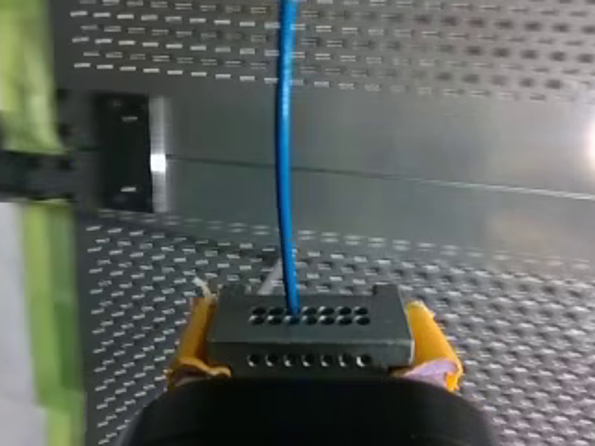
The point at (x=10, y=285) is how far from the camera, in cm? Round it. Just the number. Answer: 53
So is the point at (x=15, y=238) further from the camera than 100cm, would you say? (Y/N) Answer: N.
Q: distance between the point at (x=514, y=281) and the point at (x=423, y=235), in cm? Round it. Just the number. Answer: 8
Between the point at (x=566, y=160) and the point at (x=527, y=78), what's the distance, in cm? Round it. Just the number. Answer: 7
